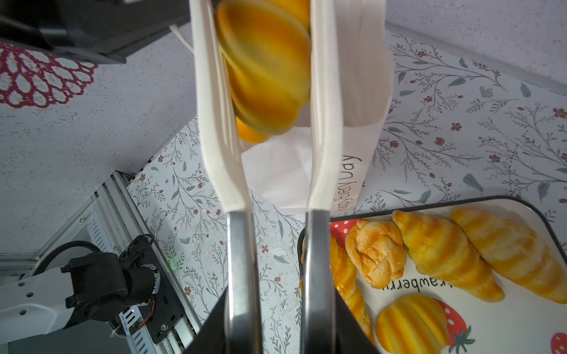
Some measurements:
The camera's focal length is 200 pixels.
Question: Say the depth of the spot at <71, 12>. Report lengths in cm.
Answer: 8 centimeters.

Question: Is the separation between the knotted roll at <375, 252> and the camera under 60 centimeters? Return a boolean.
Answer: True

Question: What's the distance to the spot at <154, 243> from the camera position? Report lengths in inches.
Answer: 17 inches.

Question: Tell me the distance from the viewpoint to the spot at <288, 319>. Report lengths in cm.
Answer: 33 centimeters.

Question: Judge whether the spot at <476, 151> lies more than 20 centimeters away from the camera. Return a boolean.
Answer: True

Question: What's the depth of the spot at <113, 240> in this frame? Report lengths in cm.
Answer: 47 centimeters.

